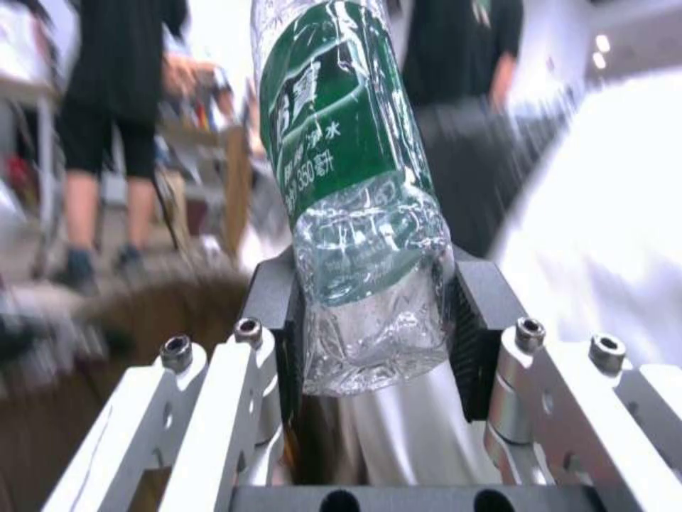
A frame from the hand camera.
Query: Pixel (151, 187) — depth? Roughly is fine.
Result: 158 centimetres.
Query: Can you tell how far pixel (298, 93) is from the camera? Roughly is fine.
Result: 12 centimetres.
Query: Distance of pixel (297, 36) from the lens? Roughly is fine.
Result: 12 centimetres.
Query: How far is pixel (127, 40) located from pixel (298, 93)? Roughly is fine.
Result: 166 centimetres.
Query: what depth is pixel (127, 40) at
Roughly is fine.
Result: 140 centimetres.
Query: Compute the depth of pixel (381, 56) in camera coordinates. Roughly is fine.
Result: 12 centimetres.
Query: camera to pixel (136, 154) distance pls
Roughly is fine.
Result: 153 centimetres.
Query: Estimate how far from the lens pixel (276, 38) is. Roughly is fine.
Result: 13 centimetres.
